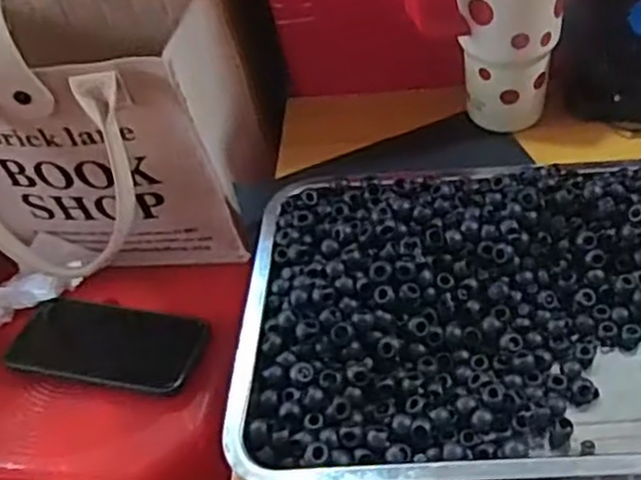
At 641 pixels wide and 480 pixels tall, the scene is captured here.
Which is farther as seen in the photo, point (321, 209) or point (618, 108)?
point (618, 108)

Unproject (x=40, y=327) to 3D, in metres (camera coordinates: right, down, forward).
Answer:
(-0.261, 0.084, 0.728)

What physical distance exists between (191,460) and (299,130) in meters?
0.30

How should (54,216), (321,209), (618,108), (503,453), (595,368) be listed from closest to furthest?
(503,453), (595,368), (321,209), (618,108), (54,216)

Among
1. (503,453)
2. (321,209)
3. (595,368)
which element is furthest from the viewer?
(321,209)

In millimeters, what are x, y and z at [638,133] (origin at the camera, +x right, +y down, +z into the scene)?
(276, -93, 595)

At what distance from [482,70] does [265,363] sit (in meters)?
0.30

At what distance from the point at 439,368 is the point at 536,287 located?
9.1 centimetres

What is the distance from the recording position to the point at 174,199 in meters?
0.64

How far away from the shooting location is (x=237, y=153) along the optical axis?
66.1 cm

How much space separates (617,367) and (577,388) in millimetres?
42

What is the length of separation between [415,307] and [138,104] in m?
0.26

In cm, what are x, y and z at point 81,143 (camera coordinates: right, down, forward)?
(-18.2, -7.4, 59.6)

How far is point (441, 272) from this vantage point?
48.8 cm

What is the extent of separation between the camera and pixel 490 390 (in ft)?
1.43

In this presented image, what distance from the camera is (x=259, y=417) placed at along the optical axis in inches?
17.64

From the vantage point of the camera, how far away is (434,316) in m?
0.48

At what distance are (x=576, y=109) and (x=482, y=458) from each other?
1.129ft

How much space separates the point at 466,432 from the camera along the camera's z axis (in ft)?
1.41

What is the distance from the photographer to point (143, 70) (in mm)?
541

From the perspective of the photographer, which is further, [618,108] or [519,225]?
[618,108]

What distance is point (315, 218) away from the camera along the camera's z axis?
1.751 feet

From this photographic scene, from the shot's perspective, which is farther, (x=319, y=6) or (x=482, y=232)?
(x=319, y=6)
